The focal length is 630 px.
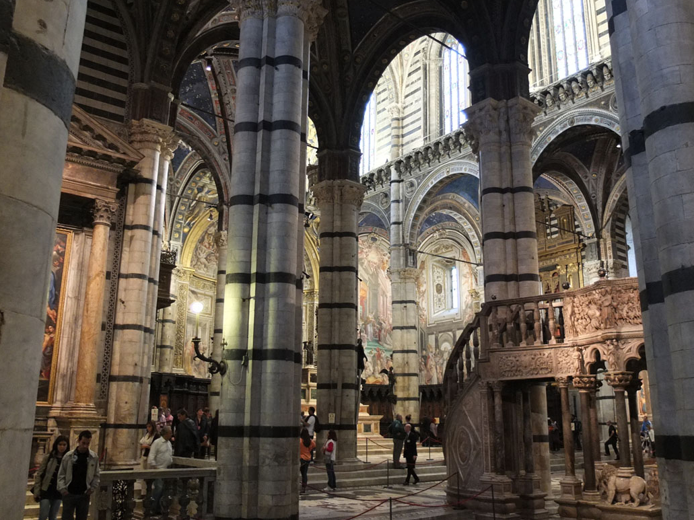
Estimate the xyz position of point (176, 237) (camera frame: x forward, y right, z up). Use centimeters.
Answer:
(2742, -739, 96)

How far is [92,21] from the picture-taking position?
13705mm

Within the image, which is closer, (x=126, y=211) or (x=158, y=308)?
(x=126, y=211)

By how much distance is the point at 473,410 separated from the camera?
11.0 m

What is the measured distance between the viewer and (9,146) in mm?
2395

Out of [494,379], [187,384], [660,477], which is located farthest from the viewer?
[187,384]

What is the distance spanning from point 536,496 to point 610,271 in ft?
47.1

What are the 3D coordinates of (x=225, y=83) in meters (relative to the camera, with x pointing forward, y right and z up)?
(19.43, -3.72, 5.44)

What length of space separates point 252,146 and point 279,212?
1103mm

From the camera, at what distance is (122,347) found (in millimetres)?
12838

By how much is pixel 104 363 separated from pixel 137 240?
8.57ft

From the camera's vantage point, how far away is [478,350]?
1118 cm

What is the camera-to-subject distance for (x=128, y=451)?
12.4 meters

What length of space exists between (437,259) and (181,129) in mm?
15821

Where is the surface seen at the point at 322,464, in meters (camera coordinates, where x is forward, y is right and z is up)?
(14.88, -0.59, -4.83)

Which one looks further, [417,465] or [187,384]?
[187,384]

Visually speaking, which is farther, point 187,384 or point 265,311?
point 187,384

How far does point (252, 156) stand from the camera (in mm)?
9057

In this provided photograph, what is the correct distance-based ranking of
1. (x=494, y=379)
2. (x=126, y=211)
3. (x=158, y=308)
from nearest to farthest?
(x=494, y=379) < (x=126, y=211) < (x=158, y=308)

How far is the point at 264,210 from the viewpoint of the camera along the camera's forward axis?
8.84 m

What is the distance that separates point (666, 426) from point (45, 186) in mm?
4363

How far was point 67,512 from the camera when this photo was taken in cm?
651

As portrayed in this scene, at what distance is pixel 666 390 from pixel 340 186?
12177mm
